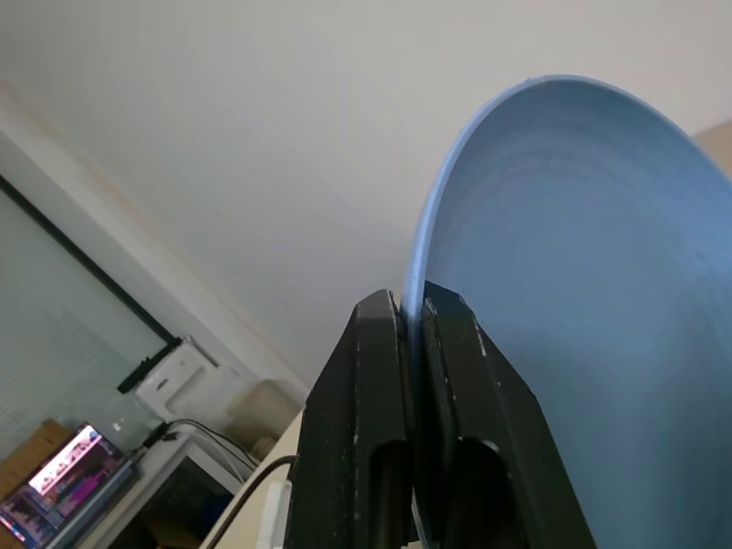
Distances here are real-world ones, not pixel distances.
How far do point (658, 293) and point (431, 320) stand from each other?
0.444ft

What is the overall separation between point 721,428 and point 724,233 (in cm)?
7.4

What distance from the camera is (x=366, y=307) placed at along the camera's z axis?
0.082m

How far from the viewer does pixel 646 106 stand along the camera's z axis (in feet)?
0.519

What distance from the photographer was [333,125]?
0.834 meters

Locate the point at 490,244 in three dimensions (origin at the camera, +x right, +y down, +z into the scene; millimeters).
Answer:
(38, -9, 131)

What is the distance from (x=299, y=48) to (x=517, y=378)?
83.4cm

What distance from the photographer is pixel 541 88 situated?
5.20 inches

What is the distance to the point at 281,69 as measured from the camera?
0.818 metres

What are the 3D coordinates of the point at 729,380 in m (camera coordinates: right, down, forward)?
(0.135, 0.039, 0.163)

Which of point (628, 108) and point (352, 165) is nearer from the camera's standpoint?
point (628, 108)

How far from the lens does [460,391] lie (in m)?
0.064

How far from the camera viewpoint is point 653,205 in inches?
6.73

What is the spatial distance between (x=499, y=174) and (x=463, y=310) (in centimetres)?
7.0

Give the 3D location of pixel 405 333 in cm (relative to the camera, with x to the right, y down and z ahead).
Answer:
(0.8, 1.1, 8.4)

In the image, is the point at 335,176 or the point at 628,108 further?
the point at 335,176

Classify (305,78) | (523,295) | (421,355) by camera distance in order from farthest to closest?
(305,78)
(523,295)
(421,355)

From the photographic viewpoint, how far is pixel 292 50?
31.13 inches

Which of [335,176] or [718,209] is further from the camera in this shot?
[335,176]

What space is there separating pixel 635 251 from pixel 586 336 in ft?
0.148

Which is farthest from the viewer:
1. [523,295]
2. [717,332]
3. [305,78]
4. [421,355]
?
[305,78]

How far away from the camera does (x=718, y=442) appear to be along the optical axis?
151mm

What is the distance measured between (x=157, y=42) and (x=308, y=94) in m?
0.359
